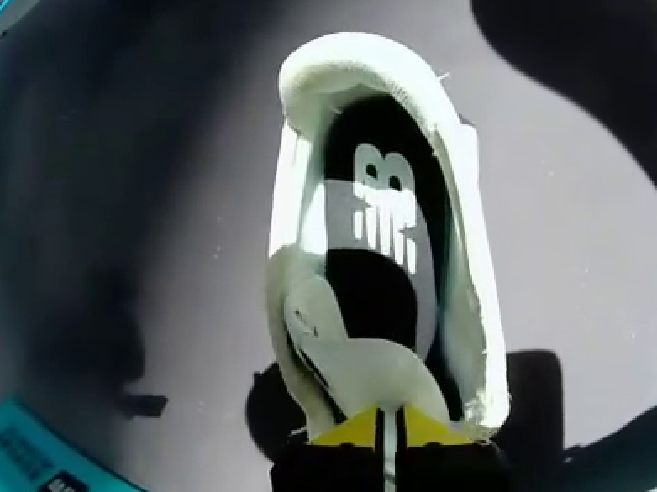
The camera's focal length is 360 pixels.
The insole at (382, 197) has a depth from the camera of 16.1 cm.
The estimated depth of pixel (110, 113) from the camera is 26.3 cm.
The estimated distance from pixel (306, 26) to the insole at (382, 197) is 14.4 cm.
